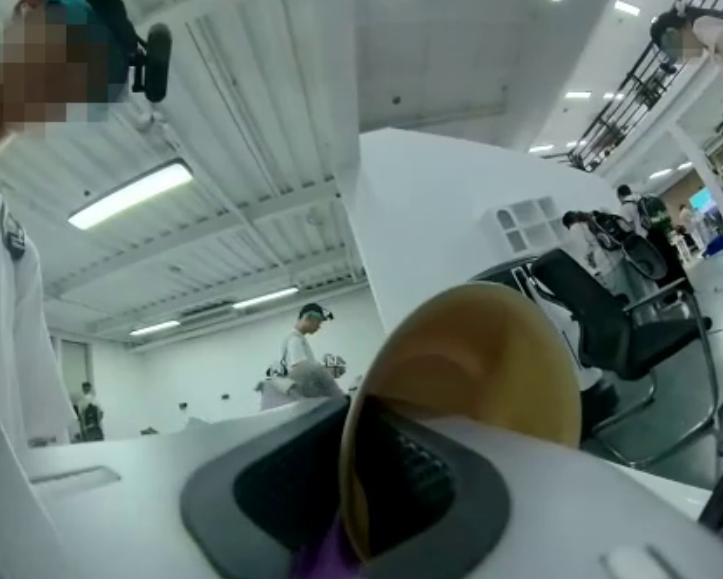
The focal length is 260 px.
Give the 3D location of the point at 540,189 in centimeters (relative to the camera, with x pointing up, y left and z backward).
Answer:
(123.1, -228.6, -284.0)

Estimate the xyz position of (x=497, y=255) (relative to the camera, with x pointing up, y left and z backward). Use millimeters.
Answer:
(348, -1459, -2643)

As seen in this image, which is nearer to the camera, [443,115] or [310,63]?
[310,63]

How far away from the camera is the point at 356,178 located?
2.107 meters

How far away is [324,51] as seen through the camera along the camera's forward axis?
1117mm

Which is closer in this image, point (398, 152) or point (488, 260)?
point (488, 260)

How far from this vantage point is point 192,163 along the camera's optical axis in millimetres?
1644

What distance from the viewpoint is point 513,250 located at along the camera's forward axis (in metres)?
2.517

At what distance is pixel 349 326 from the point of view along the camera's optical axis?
185.46 inches

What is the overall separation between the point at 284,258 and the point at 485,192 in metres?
2.975

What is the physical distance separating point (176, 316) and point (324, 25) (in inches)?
206.22

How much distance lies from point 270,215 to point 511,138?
7.122 m

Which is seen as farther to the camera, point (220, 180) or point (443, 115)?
point (443, 115)

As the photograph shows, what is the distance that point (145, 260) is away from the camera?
8.129ft

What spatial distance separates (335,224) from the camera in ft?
11.408

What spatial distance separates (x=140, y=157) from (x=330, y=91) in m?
1.562

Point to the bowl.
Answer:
(476,363)

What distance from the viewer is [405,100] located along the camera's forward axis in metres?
4.933
